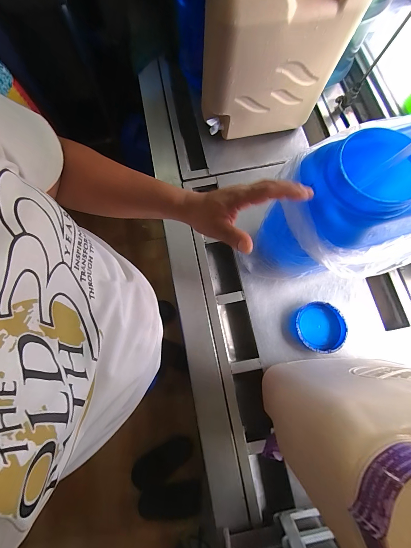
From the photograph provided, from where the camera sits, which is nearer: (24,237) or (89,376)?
(24,237)

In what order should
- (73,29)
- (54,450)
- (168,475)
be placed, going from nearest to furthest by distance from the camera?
(54,450), (73,29), (168,475)

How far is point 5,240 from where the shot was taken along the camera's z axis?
18.4 cm

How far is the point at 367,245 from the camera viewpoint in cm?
39.9

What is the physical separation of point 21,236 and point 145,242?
51.90 inches

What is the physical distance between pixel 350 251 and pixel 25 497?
448mm

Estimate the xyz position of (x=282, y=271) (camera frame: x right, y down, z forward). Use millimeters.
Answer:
(168, -13, 596)

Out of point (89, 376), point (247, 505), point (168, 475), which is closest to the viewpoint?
point (89, 376)

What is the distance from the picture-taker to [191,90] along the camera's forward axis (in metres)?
0.880

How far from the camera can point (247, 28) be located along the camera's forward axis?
1.580ft

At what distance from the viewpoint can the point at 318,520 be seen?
0.628 m

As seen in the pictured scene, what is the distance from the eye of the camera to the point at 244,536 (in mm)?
632

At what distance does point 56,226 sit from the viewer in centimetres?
23.8

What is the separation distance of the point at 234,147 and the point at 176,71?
430mm

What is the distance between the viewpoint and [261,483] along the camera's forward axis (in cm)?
69.7

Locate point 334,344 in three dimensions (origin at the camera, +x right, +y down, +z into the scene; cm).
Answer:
(32.2, 16.9, 70.8)

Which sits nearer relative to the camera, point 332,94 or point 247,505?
point 247,505

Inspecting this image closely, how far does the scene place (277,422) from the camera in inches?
22.70

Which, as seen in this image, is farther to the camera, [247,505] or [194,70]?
[194,70]

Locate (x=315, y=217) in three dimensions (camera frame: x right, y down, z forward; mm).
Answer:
(169, -92, 410)

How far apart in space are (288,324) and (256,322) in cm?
8.5

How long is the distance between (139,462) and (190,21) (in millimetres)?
1724

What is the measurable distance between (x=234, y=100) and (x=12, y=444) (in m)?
0.761
